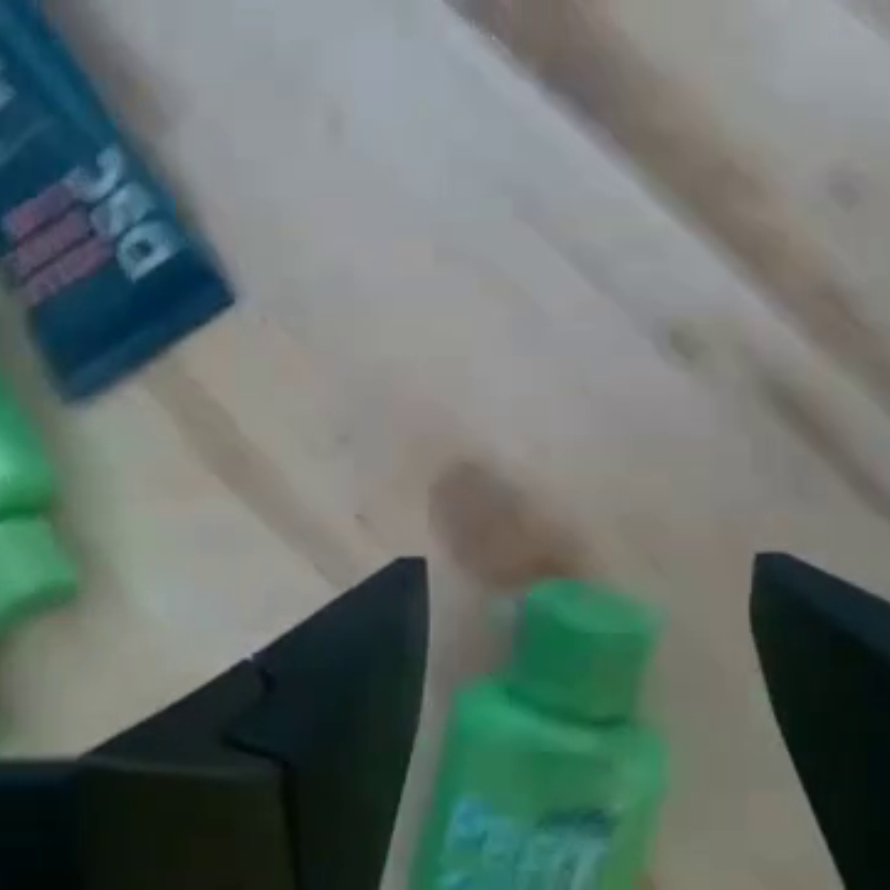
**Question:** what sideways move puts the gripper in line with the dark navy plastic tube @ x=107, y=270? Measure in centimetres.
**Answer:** left: 9.4 centimetres

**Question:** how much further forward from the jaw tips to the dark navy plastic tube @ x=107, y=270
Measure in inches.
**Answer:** 2.5 inches

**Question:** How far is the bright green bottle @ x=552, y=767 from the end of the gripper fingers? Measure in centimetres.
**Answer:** 3.4 centimetres

